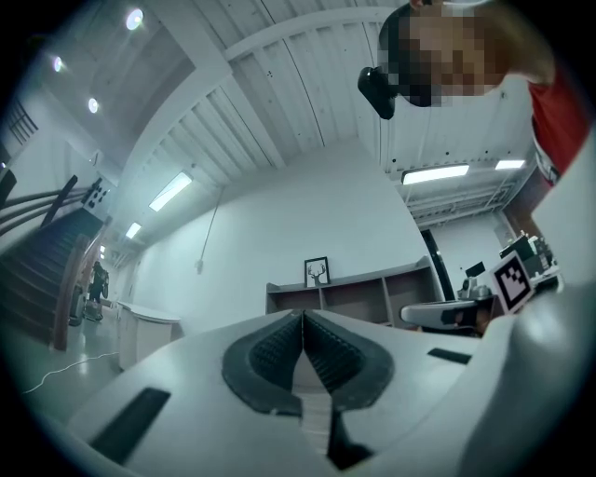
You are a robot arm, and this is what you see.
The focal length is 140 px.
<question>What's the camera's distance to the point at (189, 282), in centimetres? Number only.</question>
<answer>131.3</answer>
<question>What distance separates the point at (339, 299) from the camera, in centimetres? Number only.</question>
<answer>73.1</answer>
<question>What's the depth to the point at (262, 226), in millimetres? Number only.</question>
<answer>1249</answer>
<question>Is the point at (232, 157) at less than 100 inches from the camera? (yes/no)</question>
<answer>yes</answer>
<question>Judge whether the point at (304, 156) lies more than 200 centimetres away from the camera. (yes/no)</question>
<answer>no</answer>
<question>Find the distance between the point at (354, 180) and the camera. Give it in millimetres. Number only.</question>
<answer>1105</answer>
